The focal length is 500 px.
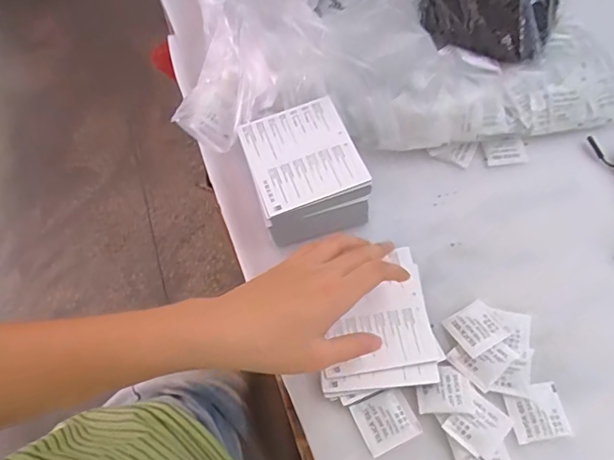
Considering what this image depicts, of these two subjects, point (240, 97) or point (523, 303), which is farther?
point (240, 97)

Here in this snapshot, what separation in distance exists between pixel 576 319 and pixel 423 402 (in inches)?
5.96

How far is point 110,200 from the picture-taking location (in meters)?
1.39

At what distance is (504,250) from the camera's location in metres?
0.45

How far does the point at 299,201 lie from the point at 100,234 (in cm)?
109.6

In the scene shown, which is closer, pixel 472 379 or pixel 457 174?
pixel 472 379

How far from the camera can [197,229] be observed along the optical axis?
1.38 metres

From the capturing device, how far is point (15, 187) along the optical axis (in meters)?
1.58

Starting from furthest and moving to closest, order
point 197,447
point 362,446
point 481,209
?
point 481,209 > point 197,447 > point 362,446

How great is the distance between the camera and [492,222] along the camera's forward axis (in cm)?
45.8

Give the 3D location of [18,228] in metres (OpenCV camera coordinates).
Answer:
(-0.881, -0.006, 1.534)

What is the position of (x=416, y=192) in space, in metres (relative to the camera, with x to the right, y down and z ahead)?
(0.104, -0.035, 0.474)

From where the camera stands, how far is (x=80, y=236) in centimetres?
137.0

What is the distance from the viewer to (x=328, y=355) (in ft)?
1.10

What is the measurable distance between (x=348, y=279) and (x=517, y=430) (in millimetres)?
173

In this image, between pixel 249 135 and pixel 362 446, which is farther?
pixel 249 135

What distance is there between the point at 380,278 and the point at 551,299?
17.1 centimetres

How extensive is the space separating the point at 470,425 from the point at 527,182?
23.3 centimetres

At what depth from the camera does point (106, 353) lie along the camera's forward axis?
318 mm

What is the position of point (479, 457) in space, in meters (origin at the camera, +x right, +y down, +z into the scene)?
(0.125, 0.165, 0.364)

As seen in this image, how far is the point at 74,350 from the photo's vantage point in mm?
320

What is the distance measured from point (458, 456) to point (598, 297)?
0.18 m

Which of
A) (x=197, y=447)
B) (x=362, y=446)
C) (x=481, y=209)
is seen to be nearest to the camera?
(x=362, y=446)
